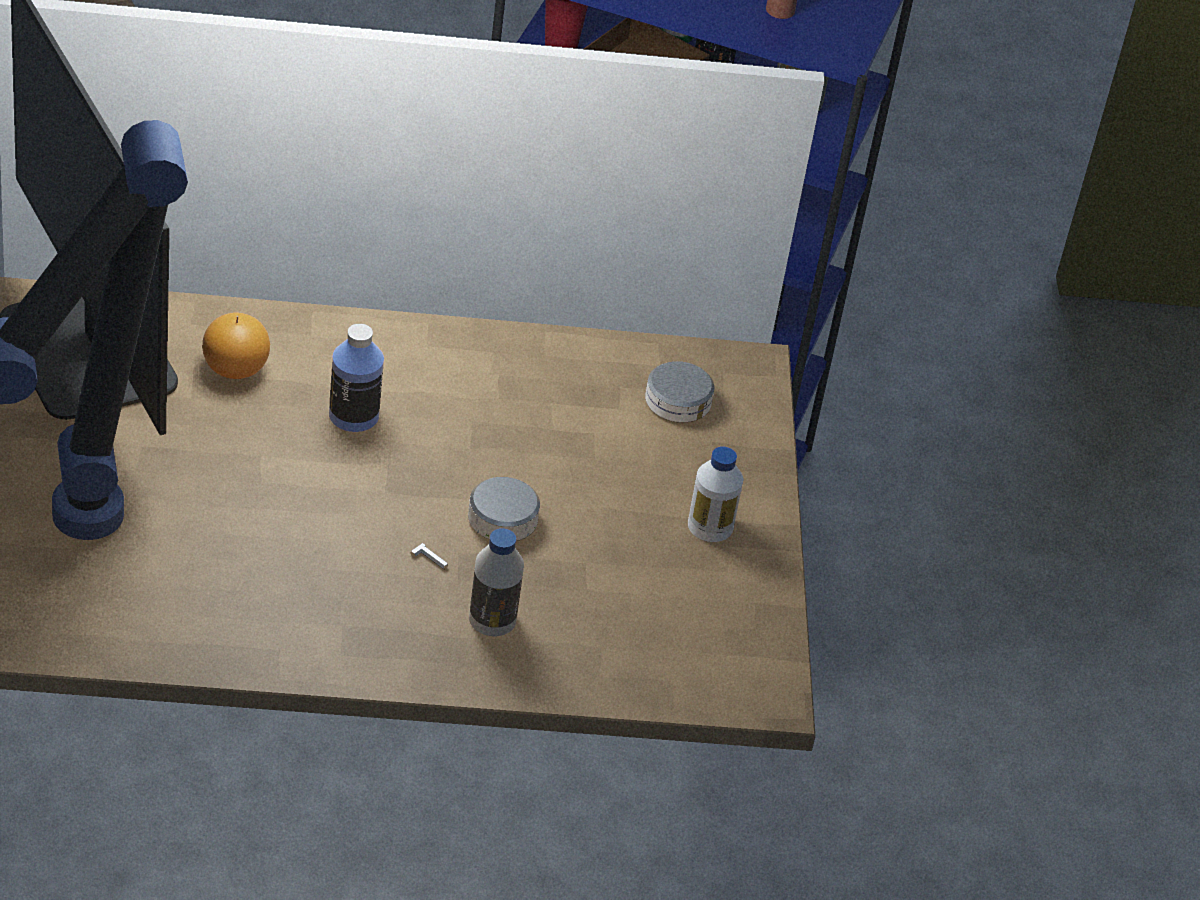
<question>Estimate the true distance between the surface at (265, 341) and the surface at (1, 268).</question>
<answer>1.70 meters.</answer>
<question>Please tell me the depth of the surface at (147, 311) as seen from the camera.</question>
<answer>3.38 meters.</answer>
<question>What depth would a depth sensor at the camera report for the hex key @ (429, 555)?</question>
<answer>3.48 meters.</answer>
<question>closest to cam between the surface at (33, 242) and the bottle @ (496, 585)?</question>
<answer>The bottle @ (496, 585).</answer>
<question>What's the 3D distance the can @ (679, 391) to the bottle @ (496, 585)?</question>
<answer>0.47 meters.</answer>
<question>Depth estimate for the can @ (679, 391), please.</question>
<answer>3.70 meters.</answer>
